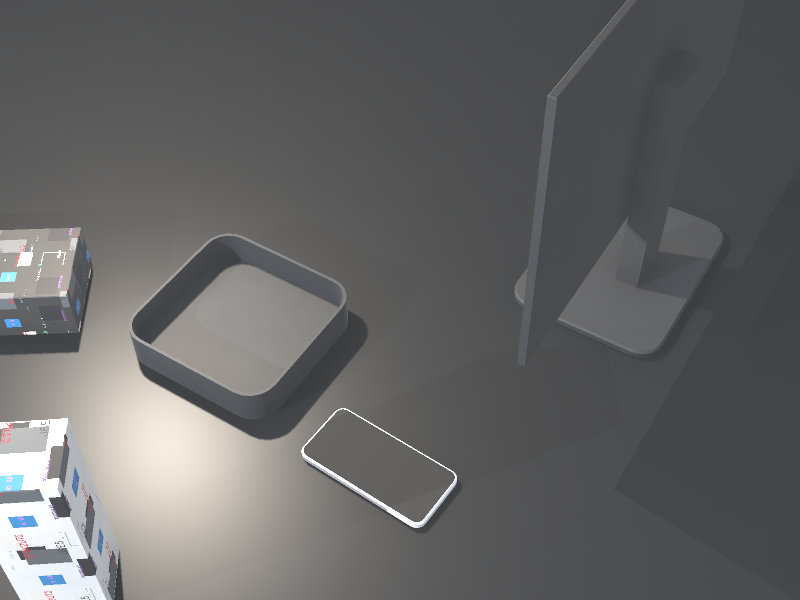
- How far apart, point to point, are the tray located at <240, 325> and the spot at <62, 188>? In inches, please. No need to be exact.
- 12 inches
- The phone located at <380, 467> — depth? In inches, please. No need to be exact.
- 43 inches
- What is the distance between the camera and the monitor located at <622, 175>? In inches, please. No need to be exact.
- 43 inches
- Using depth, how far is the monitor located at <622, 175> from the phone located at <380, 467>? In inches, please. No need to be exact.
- 14 inches
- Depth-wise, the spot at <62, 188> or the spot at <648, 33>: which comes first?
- the spot at <648, 33>
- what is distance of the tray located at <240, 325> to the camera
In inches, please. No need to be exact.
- 48 inches
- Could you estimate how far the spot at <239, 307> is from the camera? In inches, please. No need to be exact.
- 48 inches
